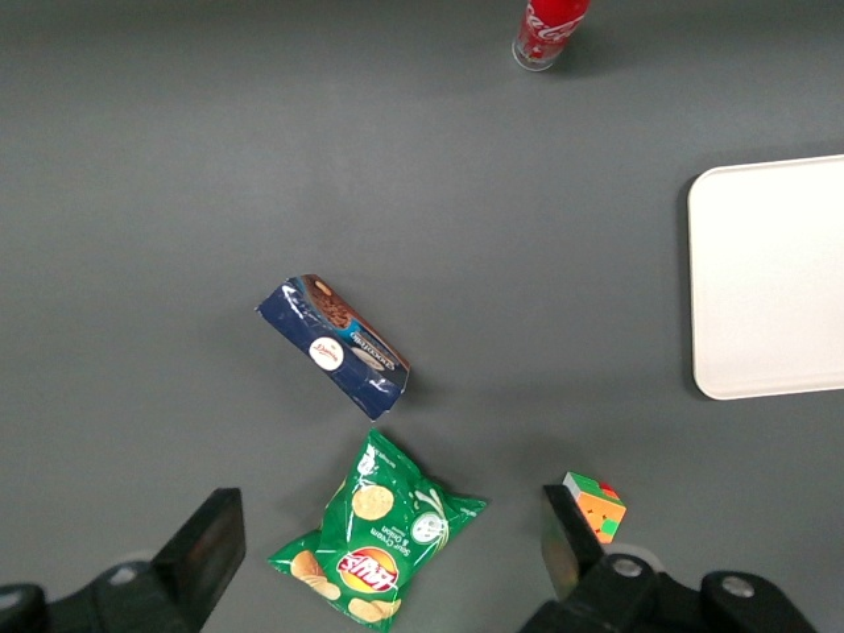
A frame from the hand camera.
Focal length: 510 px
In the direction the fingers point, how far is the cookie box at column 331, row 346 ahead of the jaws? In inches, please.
12.7
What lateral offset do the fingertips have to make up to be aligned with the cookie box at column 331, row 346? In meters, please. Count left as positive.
0.075
